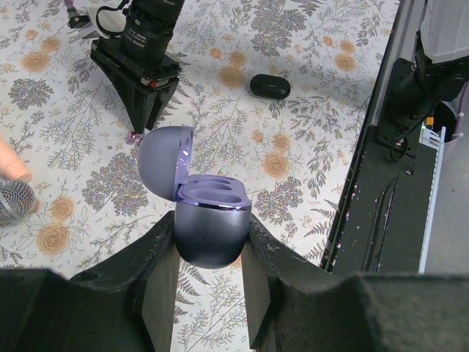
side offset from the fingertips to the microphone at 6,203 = 24.1 centimetres to the left
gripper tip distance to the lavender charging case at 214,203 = 4.7 centimetres
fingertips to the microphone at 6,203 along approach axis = 13.1 centimetres
